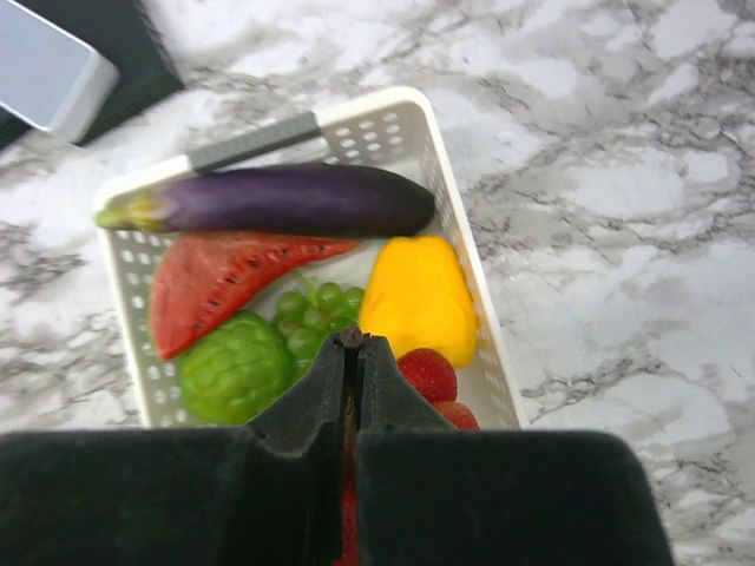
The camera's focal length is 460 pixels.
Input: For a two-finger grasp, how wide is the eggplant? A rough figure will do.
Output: 4 cm
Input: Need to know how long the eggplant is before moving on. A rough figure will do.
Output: 18 cm
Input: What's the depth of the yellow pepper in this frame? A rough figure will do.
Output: 26 cm
